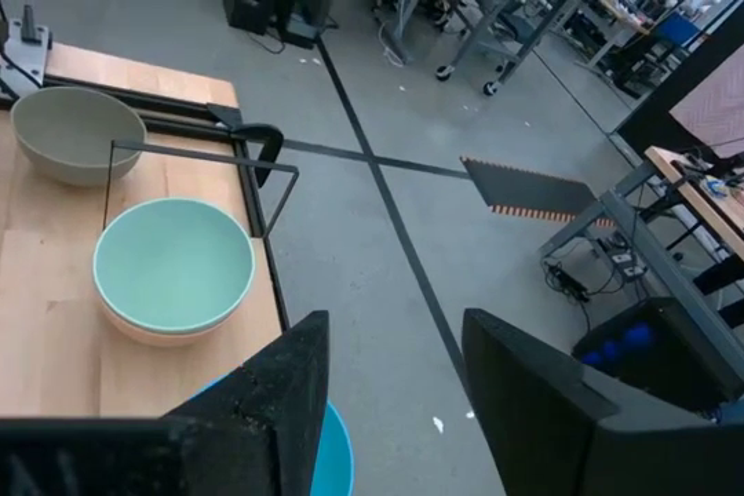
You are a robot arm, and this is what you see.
side offset from the gripper to the teal bowl at pixel column 174, row 259	20.4 cm left
the teal bowl at pixel column 174, row 259 ahead of fingertips along the gripper's axis	35.2 cm
